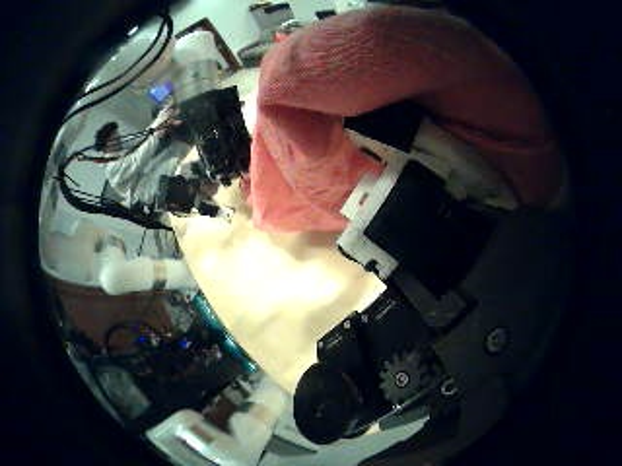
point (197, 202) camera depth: 228 millimeters
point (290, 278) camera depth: 297 millimeters
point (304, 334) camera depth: 266 millimeters
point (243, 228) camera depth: 347 millimeters
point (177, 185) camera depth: 197 millimeters
